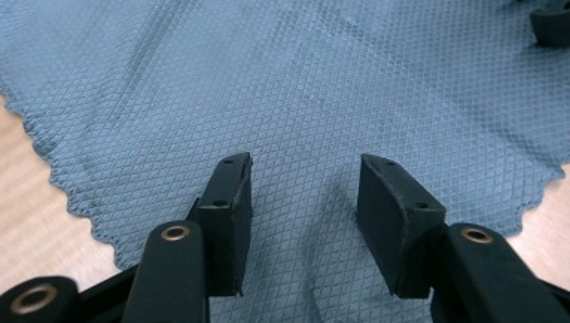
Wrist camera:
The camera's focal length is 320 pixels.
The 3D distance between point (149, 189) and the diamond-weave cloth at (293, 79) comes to 71 millimeters.
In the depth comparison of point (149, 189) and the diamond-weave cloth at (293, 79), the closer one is point (149, 189).
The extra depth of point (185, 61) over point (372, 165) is 50 millimeters.
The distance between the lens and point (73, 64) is 136 millimeters.
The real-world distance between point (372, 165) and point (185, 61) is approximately 94 millimeters.
